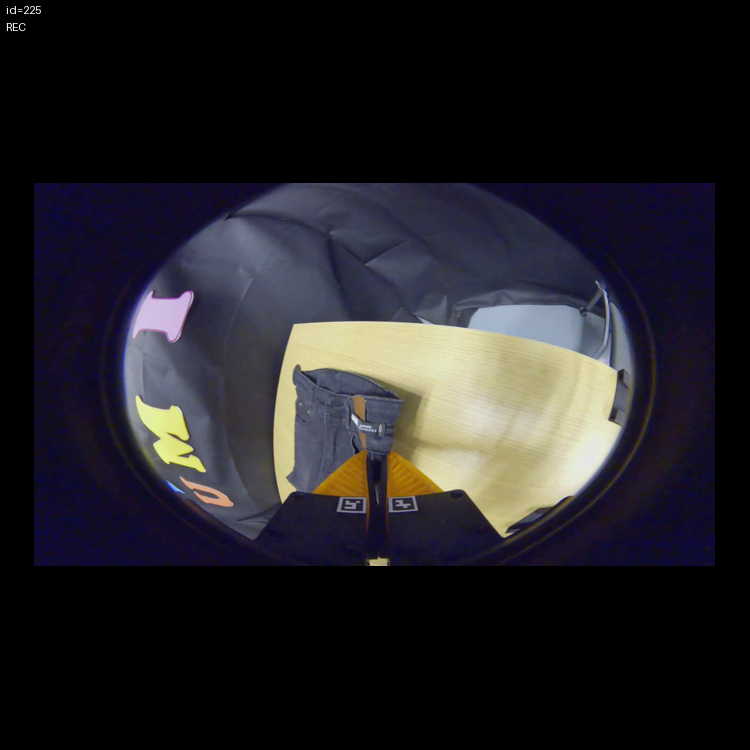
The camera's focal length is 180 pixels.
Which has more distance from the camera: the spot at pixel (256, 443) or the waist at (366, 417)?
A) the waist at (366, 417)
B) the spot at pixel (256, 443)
B

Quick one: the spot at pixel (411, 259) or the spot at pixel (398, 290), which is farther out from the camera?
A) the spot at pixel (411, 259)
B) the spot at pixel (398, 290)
B

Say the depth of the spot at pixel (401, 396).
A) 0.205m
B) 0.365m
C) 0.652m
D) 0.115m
A

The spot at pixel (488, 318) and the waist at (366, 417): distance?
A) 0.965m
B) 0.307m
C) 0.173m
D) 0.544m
A

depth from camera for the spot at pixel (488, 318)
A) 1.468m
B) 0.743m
B

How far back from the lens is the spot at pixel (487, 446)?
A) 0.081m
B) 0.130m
B

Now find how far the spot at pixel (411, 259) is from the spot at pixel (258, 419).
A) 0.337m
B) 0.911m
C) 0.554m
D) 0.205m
B

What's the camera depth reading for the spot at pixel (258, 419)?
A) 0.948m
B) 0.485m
B

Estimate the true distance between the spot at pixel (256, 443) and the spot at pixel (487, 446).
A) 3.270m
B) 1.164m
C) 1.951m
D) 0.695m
D

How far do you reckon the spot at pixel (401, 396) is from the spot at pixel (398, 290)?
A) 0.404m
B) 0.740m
B

